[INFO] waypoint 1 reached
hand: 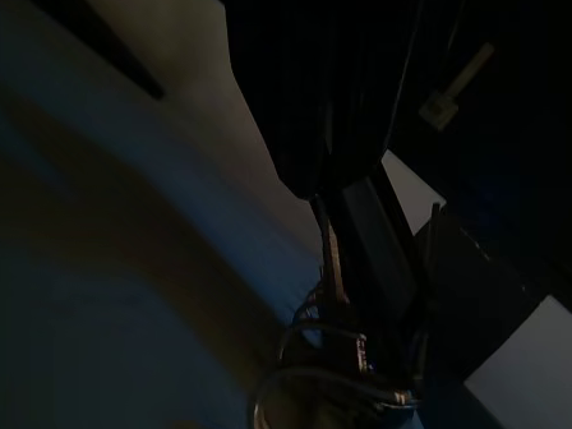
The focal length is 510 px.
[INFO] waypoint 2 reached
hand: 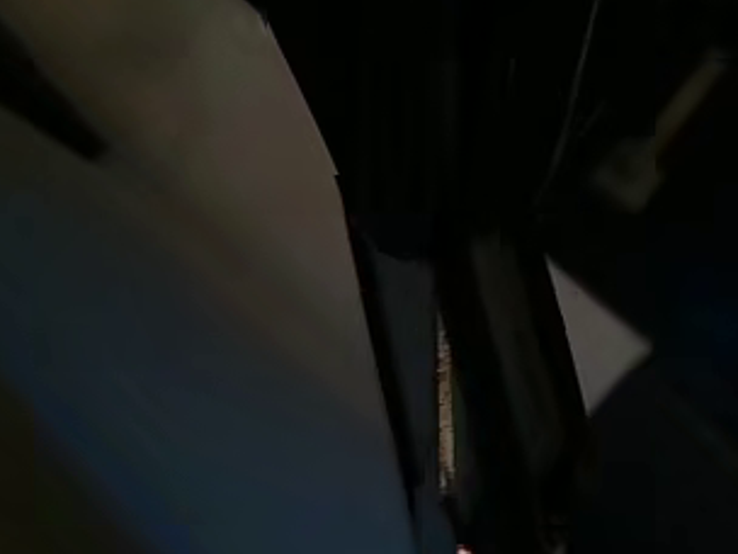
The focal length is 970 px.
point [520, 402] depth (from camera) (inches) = 3.4
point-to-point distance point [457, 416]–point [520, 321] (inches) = 0.4
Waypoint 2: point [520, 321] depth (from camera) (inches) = 3.4
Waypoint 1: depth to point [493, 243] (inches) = 33.2
